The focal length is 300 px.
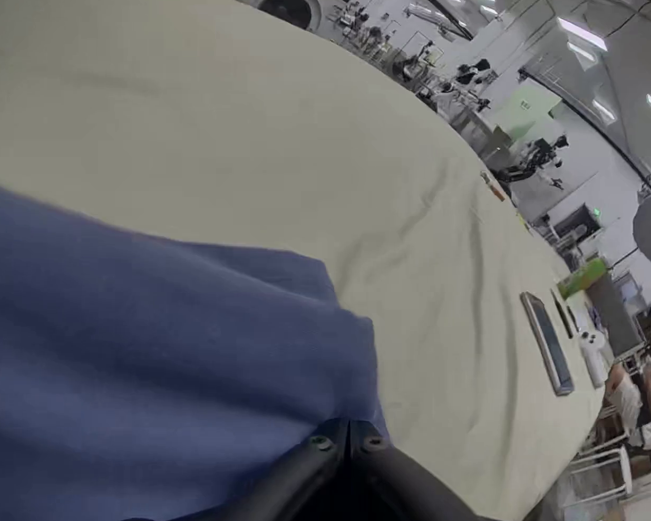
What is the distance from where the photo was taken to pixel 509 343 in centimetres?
25.4

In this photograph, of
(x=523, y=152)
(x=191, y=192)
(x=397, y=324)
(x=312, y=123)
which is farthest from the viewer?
(x=523, y=152)

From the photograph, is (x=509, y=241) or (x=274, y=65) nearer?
(x=274, y=65)

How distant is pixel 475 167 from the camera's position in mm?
789

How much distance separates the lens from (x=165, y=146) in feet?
0.501

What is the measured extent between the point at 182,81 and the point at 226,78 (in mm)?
55

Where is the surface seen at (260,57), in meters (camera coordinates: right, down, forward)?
(-0.091, -0.273, 0.340)

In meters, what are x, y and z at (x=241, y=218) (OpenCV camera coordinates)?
(-0.044, -0.023, 0.154)

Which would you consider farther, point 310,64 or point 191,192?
point 310,64

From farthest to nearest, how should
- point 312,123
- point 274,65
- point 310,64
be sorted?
point 310,64
point 274,65
point 312,123

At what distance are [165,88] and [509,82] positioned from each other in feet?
27.131

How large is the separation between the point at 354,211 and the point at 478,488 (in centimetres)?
21.8

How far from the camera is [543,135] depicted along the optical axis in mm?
3891

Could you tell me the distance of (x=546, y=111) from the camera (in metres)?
3.785

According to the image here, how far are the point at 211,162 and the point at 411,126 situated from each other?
50.5 cm

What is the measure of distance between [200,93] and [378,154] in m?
0.203

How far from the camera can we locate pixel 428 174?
0.405 meters

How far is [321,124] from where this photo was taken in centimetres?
29.1

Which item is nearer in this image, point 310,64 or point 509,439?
point 509,439

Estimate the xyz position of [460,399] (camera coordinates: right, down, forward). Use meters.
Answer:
(0.092, 0.095, 0.176)

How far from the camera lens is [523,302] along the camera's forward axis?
1.142 feet

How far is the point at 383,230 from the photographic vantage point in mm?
231

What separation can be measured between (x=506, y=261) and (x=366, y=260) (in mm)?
318
